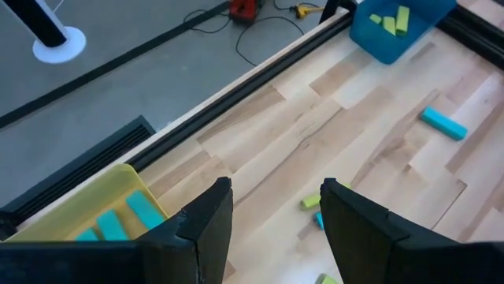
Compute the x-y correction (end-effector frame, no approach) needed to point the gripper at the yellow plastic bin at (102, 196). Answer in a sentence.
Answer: Move 22.7 centimetres left and 13.8 centimetres down to align with the yellow plastic bin.
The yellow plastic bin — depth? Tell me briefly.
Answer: That's 36.0 centimetres.
